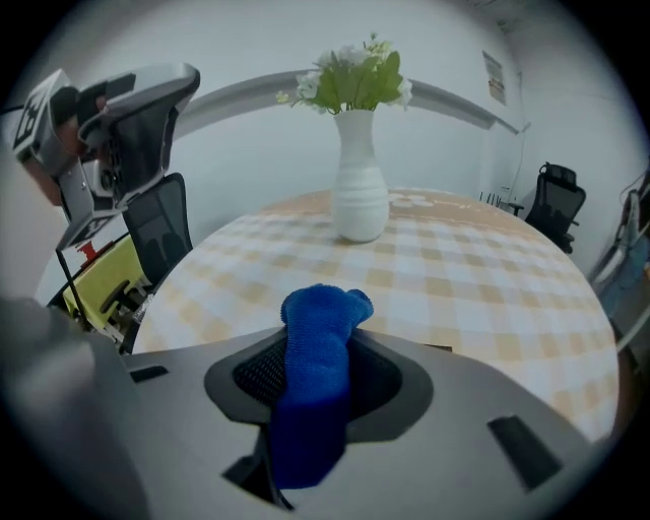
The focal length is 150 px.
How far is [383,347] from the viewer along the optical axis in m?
0.074

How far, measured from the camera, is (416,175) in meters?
1.056

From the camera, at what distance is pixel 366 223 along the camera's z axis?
23.2 centimetres

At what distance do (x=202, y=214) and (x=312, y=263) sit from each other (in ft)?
4.353

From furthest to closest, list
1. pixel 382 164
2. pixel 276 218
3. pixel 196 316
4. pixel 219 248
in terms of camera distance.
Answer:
pixel 382 164, pixel 276 218, pixel 219 248, pixel 196 316

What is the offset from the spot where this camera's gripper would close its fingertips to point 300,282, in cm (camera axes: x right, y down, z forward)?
(-2.3, -1.7, 8.9)

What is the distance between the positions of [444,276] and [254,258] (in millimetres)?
295

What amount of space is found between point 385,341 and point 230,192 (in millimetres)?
1312

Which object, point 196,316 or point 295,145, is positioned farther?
point 295,145

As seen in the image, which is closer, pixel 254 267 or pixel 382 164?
pixel 254 267

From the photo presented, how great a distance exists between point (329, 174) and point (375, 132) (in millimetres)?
457

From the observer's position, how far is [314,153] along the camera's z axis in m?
0.972

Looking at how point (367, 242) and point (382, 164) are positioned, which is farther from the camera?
point (382, 164)

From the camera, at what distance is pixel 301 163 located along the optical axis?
39.02 inches

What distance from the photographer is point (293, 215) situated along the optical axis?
43.3 centimetres

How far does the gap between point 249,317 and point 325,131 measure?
1207 millimetres

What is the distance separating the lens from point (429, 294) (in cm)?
15.0

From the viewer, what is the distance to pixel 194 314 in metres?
0.162

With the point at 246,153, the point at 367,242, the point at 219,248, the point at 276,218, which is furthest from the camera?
the point at 246,153

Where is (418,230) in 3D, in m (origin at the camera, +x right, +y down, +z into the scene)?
(0.189, -0.050, 0.273)

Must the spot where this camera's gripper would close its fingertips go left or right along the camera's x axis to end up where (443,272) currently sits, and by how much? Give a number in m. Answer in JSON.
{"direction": "right", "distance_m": 0.166}

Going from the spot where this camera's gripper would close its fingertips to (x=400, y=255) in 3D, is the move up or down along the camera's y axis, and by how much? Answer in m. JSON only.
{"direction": "up", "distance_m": 0.053}

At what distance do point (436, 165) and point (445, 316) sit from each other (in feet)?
4.854

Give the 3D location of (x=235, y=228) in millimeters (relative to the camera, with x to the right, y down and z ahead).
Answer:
(-267, -82, 421)

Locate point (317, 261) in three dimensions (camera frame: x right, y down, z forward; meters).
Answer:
(-0.009, 0.010, 0.230)

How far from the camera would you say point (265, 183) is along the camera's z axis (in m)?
1.030

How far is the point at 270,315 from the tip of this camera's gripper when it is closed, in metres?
0.072
